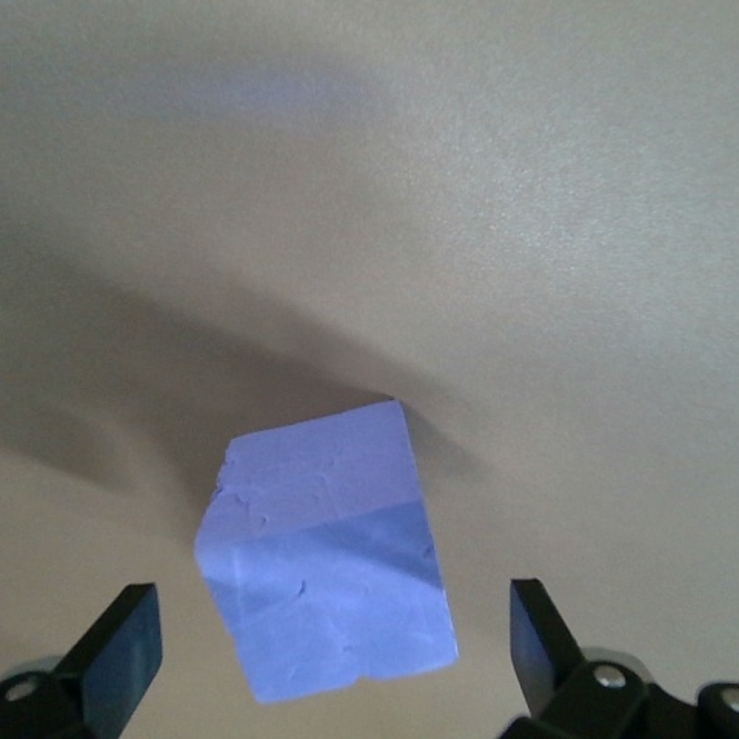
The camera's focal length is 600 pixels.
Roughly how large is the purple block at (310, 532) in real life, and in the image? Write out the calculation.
True size ≈ 7.8 cm
Endpoints: (286, 427), (346, 685)
Size in the image = √((346 - 286)² + (685 - 427)²) = 265 px
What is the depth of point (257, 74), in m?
0.159
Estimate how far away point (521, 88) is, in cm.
16.5
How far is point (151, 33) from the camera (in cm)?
15.4
